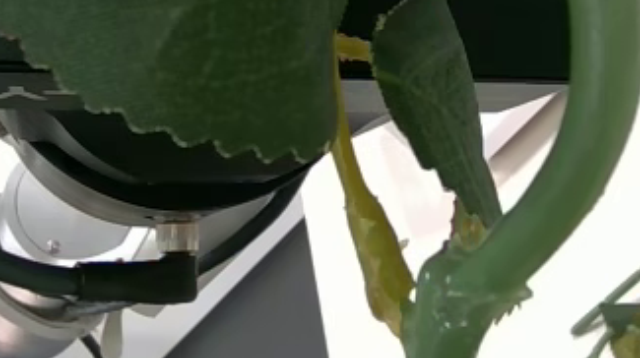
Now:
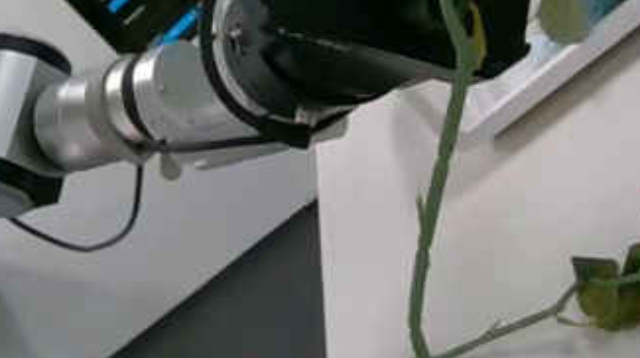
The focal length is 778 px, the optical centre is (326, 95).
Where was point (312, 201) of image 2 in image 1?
[298, 224]
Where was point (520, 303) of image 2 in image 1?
[545, 352]
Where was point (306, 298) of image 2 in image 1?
[310, 321]
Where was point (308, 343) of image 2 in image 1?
out of view
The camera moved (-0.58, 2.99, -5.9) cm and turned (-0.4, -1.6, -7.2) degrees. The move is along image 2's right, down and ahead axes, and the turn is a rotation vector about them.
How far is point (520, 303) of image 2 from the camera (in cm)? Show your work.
In image 1: (545, 352)
Lens distortion: small
Without the rotation = (545, 352) rotated by (0.4, 1.6, 7.2) degrees = (534, 375)
Parallax in y = 375 - 303 = 72 px
Pixels from centre = 375 - 95 = 280 px
Depth = (focal length × move down - pixels from centre × move ahead) / parallax = (778 × 2.99 - 280 × (-5.9)) / 72 = (2326.22 - (-1652)) / 72 = 3978.22 / 72 = 55.3 cm
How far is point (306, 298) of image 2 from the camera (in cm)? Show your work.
In image 1: (310, 321)
Lens distortion: small
Without the rotation = (310, 321) rotated by (0.4, 1.6, 7.2) degrees = (304, 313)
Parallax in y = 313 - 298 = 15 px
Pixels from centre = 313 - 95 = 218 px
Depth = (focal length × move down - pixels from centre × move ahead) / parallax = (778 × 2.99 - 218 × (-5.9)) / 15 = (2326.22 - (-1286.2)) / 15 = 3612.42 / 15 = 240.8 cm
